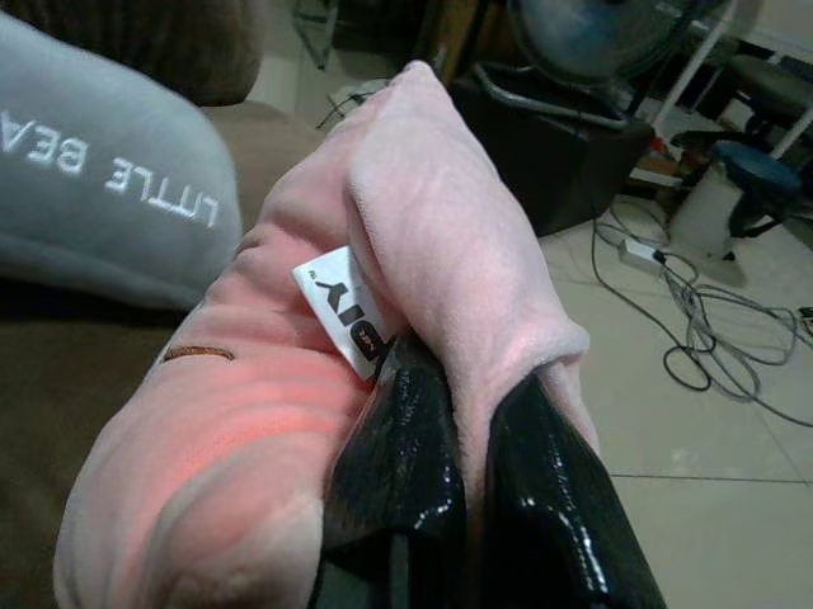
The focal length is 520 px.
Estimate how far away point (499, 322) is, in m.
0.075
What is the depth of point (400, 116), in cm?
14.3
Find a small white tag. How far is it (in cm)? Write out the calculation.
Pixel: (332, 284)
Endpoints: (325, 327), (373, 302)
Size in the image = sqrt((373 - 325)**2 + (327 - 302)**2) = 54 px
Actual size ~ 1.1 cm
Distance = focal length * actual size / size in the image = 520 * 1.1 / 54 = 10.6 cm
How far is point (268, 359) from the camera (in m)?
0.111
